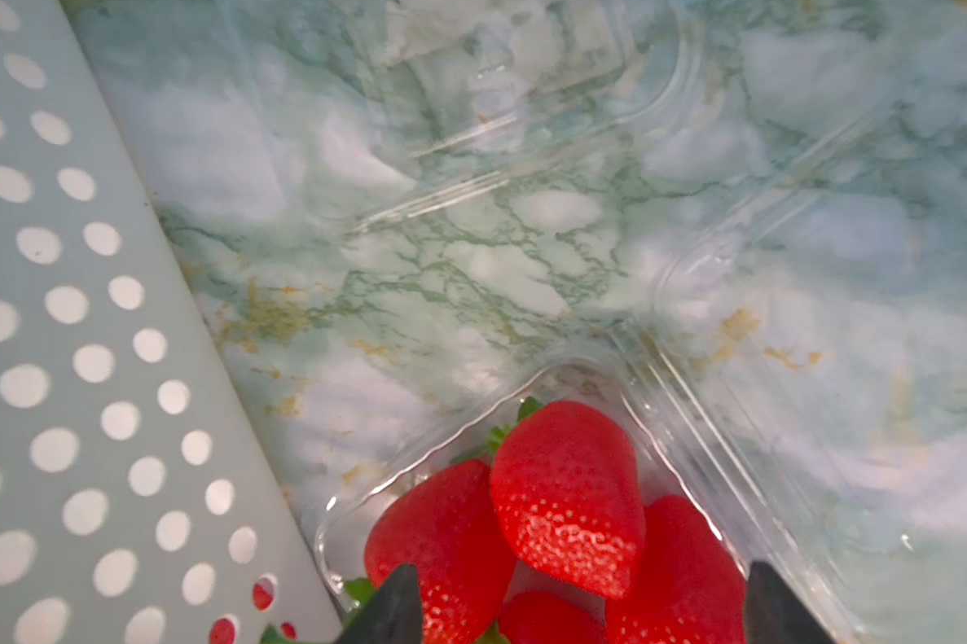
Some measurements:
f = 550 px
Going 2.4 centimeters along the direction the fingers point: short of the basket seen at (8, 228) still? Answer in JSON.
=> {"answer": true}
If the end effector should aim straight at the basket seen at (8, 228), what in-plane move is needed? Measure in centimetres. Roughly is fine. Answer in JSON. Use signs: + is right and down.
=> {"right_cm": -13, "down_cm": -4}
How far apart are the jaw tips and the open box seen at (713, 475)? Measure in centimetres. Roughly is fine. Answer in JSON.
=> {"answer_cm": 7}
